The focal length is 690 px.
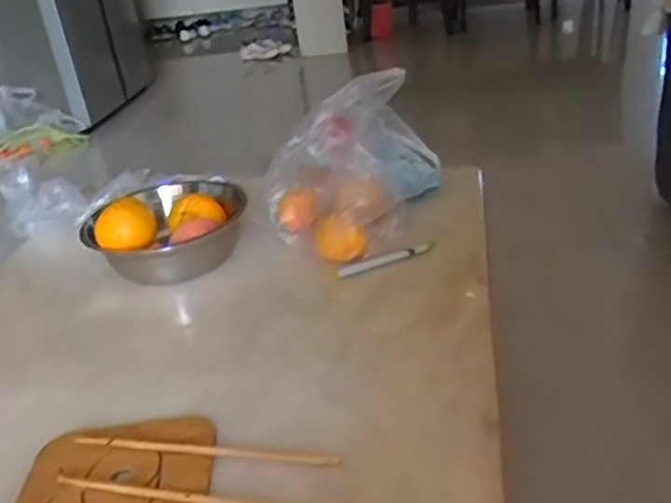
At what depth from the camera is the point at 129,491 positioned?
0.554 metres

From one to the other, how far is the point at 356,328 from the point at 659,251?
3.293ft

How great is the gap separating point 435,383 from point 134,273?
428mm

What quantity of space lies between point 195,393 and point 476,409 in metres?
0.268

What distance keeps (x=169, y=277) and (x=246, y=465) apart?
36.4cm

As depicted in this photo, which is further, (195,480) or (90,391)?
(90,391)

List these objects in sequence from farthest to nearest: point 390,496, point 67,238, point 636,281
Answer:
1. point 636,281
2. point 67,238
3. point 390,496

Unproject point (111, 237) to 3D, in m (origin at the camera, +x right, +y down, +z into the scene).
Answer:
(-0.273, -0.016, 0.836)

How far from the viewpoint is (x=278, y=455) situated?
0.584 metres

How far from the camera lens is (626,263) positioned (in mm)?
1535

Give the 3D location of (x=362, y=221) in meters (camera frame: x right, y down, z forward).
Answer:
(0.034, -0.038, 0.872)

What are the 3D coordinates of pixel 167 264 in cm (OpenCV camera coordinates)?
(-21.2, 1.6, 86.4)

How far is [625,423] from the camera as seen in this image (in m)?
1.074

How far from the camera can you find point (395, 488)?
1.746ft

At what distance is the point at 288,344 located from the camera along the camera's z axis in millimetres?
727

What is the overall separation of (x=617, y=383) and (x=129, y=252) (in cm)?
82.8

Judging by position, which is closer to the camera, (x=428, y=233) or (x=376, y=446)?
(x=376, y=446)

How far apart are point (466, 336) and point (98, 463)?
370mm

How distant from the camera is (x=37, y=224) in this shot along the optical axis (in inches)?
40.53

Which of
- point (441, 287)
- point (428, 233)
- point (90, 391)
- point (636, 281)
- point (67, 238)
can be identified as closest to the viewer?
point (90, 391)

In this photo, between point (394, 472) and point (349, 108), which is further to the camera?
point (349, 108)

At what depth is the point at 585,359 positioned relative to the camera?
4.032ft

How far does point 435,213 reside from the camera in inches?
37.32
